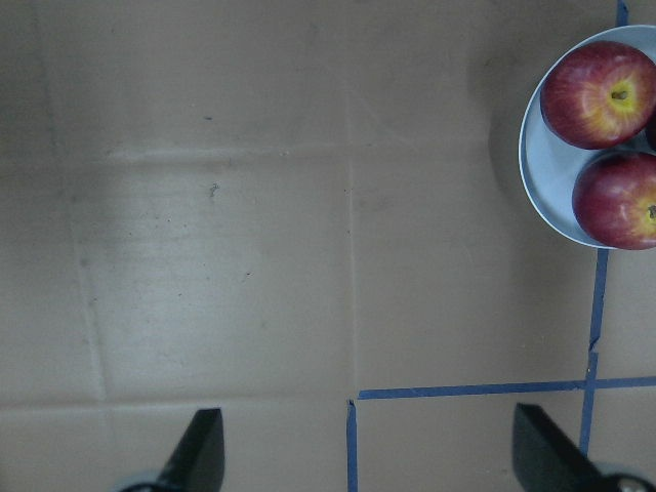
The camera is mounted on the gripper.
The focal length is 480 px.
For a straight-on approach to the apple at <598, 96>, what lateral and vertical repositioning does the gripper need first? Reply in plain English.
For a straight-on approach to the apple at <598, 96>, shift the end effector 17.5 centimetres right and 14.5 centimetres up.
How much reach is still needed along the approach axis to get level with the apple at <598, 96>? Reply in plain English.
Depth-wise, along the approach, the apple at <598, 96> lies in front of the fingers by 19.1 centimetres.
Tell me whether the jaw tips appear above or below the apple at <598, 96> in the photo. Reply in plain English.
The jaw tips appear below the apple at <598, 96> in the photo.
